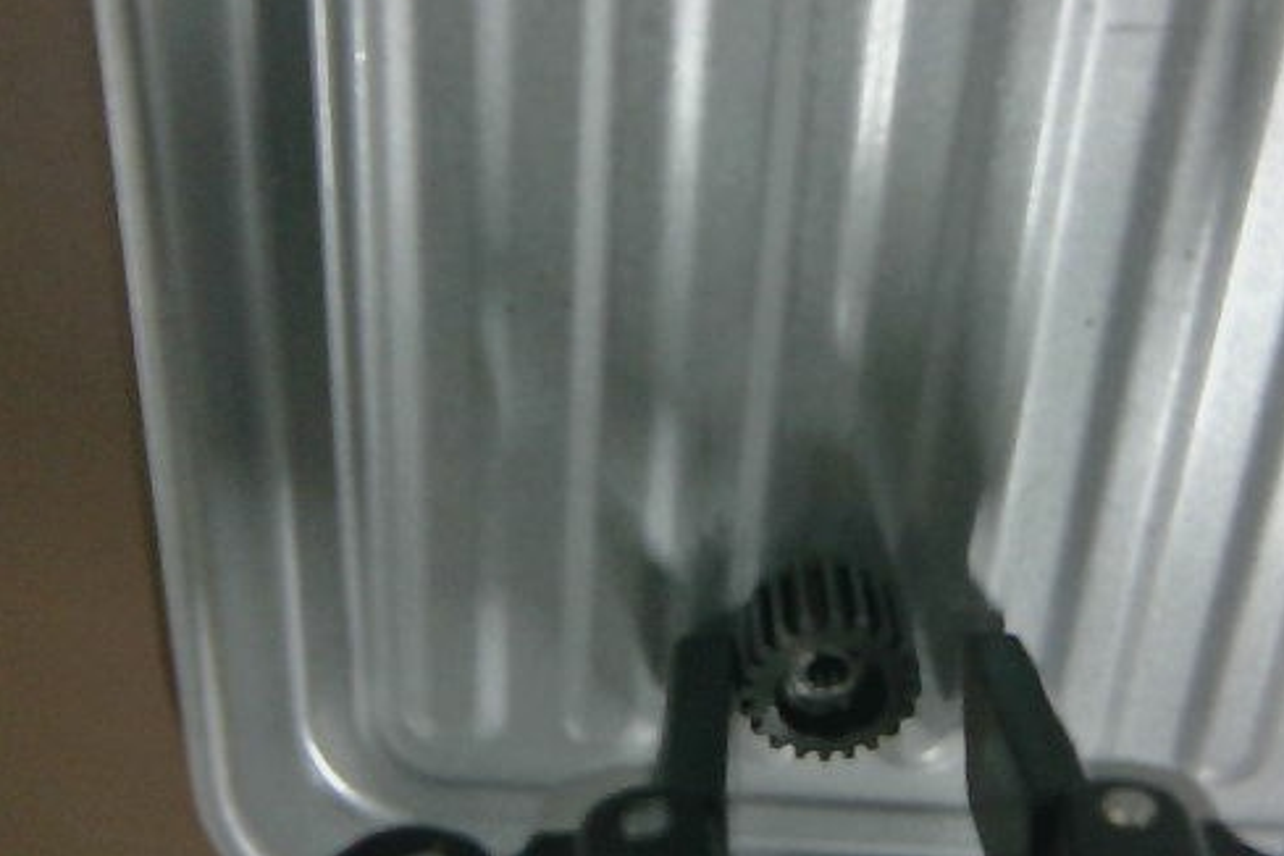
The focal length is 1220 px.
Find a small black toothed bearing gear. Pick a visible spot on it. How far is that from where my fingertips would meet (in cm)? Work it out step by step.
Where the fingertips would meet: at (848, 710), depth ≈ 16.0 cm
Small black toothed bearing gear: at (833, 684), depth ≈ 14.8 cm
Ahead = object depth − fingertip depth = 14.8 − 16.0 = -1.2 cm
Right of the fingertips ≈ -0.3 cm
Down from the fingertips ≈ -0.8 cm
Straight-line distance = √(ahead² + right² + down²) = √((-1.2)² + (-0.3)² + (-0.8)²) = 1.5 cm
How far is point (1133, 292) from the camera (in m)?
0.138
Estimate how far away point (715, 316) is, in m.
0.139
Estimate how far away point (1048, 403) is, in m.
0.143
